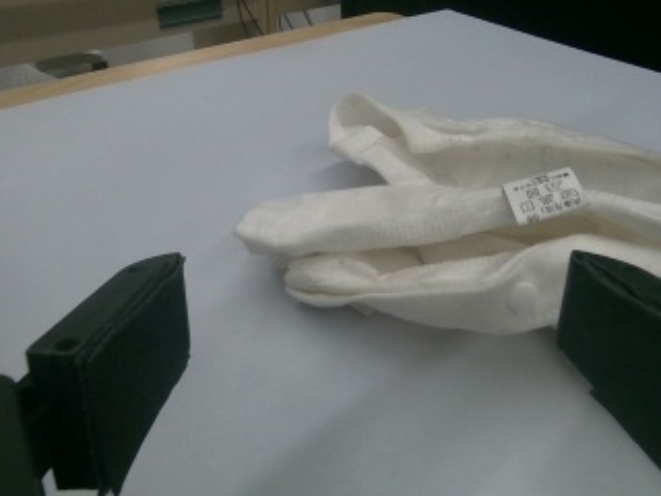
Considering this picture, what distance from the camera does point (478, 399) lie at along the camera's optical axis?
157 mm

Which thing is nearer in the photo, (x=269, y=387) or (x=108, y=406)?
(x=108, y=406)

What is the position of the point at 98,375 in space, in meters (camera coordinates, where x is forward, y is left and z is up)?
(0.064, 0.034, -0.018)

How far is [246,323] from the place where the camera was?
0.18 m

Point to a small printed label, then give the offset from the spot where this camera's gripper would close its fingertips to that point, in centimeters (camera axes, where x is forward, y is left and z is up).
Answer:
(540, 195), offset (0.7, -4.7, 2.0)

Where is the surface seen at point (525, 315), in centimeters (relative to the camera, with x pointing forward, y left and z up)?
(12.4, -5.4, -1.8)

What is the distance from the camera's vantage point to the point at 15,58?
3.723ft

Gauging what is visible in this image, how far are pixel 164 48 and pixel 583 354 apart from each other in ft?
6.76

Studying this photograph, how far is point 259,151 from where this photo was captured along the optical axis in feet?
0.92

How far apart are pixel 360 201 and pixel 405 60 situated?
29.6cm

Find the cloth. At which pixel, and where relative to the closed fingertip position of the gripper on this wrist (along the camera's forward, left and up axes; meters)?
[463,269], offset (0.016, -0.029, 0.000)

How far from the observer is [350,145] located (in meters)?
0.22

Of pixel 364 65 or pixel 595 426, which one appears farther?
pixel 364 65

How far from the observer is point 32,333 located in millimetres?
171

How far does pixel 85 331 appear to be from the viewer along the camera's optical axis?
6.5 cm

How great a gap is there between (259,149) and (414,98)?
0.458 ft

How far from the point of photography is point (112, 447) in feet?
0.22

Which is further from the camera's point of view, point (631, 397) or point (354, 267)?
point (354, 267)

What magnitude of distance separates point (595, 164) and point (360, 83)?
0.773 ft
